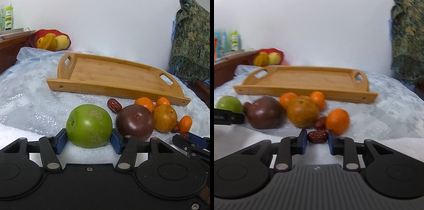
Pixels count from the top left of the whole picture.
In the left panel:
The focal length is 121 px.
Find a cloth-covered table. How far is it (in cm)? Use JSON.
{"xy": [28, 103], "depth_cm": 21.1}
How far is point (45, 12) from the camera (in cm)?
55.3
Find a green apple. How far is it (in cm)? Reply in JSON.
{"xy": [89, 126], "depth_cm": 13.1}
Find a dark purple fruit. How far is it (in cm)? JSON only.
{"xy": [135, 122], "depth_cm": 16.0}
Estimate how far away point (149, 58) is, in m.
0.732
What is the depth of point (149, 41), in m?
0.662
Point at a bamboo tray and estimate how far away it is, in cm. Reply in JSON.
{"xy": [106, 76], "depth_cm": 32.7}
